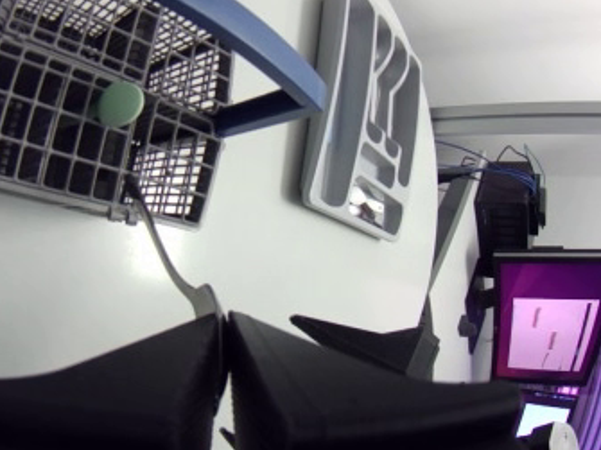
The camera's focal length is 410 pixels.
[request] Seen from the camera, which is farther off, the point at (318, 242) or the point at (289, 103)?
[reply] The point at (318, 242).
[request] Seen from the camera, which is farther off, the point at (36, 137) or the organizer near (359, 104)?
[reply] The organizer near (359, 104).
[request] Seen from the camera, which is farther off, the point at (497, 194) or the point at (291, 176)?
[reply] The point at (497, 194).
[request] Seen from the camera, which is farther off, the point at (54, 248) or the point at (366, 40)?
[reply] The point at (366, 40).
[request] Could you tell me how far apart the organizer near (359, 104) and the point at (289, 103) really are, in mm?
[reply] 391 millimeters.
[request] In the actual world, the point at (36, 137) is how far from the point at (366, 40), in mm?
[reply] 537 millimeters.
